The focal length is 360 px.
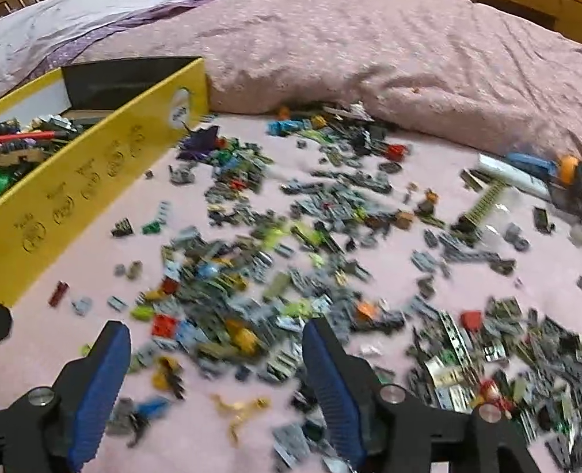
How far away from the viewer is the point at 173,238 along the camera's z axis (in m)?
0.28

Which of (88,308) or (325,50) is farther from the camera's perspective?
(325,50)

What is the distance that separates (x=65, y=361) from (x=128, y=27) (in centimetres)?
62.2

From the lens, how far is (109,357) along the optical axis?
0.286 ft

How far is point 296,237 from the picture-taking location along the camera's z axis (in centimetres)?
28.7

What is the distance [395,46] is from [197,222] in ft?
1.23

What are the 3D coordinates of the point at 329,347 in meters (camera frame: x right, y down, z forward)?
(0.012, 0.033, 0.102)

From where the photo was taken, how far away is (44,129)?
29.6 centimetres

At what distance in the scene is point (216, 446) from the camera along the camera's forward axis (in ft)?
0.55

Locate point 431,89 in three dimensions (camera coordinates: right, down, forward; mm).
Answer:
(189, -184, 405)

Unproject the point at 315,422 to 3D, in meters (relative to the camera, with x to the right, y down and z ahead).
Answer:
(0.017, 0.101, 0.176)

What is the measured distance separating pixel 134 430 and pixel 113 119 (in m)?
0.28

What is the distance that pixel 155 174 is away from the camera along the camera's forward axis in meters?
0.38

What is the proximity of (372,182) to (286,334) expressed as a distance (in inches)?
7.67

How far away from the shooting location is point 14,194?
8.17 inches

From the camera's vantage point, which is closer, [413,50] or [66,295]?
[66,295]

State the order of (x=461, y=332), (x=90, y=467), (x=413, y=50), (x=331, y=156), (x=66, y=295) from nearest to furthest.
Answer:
(x=90, y=467) → (x=461, y=332) → (x=66, y=295) → (x=331, y=156) → (x=413, y=50)

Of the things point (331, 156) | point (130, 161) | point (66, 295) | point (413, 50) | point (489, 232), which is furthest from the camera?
point (413, 50)

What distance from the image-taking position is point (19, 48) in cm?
49.4

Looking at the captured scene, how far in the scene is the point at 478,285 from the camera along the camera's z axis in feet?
0.82

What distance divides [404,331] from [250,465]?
12.8cm

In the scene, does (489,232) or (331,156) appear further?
(331,156)

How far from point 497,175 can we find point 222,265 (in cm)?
32.1
